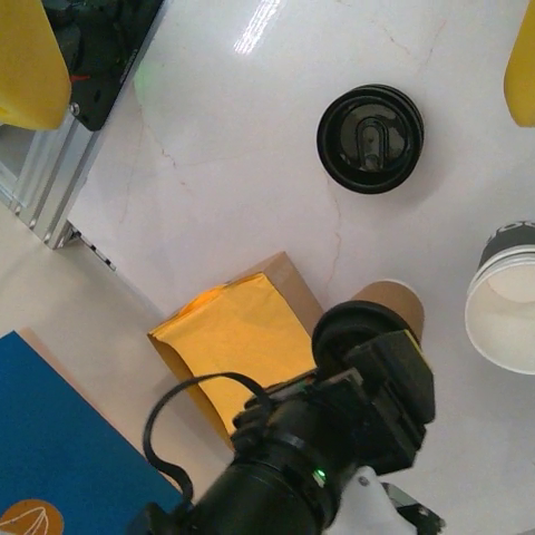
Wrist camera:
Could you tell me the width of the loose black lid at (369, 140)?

around 0.090 m

